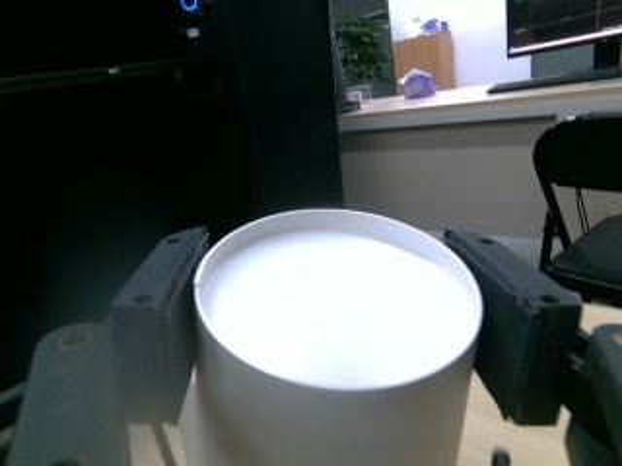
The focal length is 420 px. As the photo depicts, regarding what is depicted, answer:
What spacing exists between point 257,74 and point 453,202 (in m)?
0.85

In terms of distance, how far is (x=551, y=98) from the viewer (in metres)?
1.31

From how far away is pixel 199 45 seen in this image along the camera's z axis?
5.027 feet

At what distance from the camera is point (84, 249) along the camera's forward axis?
127.4 centimetres

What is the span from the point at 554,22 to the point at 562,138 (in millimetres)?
967

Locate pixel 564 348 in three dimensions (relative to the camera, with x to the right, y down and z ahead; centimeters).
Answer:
(4.2, 1.9, 7.2)

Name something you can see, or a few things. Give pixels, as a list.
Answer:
- single white cup (333, 329)

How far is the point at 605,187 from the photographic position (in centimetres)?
88.6

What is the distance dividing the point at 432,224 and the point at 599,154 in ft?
2.88

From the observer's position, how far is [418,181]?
1666 millimetres

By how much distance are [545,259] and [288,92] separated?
2.968 feet

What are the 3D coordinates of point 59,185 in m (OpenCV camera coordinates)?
(-0.749, -0.142, 1.208)

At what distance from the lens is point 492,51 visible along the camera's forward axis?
368.6 cm

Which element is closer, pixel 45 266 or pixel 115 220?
pixel 45 266

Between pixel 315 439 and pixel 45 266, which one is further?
pixel 45 266

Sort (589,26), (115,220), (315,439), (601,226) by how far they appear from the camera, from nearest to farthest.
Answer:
1. (315,439)
2. (601,226)
3. (115,220)
4. (589,26)

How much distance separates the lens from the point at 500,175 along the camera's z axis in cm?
147.5

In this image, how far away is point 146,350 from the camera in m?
0.07
